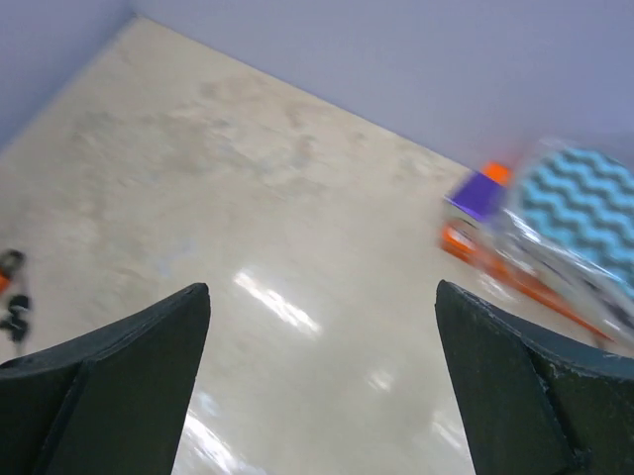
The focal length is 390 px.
Query: which is deeper pixel [607, 242] or pixel [244, 97]
Result: pixel [244, 97]
Query: which is deeper pixel [558, 18] or pixel [14, 328]
Result: pixel [14, 328]
Query: which is deeper pixel [552, 261] or pixel [305, 173]
Result: pixel [305, 173]
Query: What is the depth value of pixel [25, 318] (inches)?
Result: 17.7
Query: Pixel [558, 18] is how far from pixel [244, 97] (inches)?
Result: 14.5
Query: distance from pixel [305, 173] to pixel [552, 261] (inches)?
Result: 10.7
Query: Estimate how far pixel [25, 318] lies from pixel [607, 242] in the physical scene. [inches]
Result: 22.9
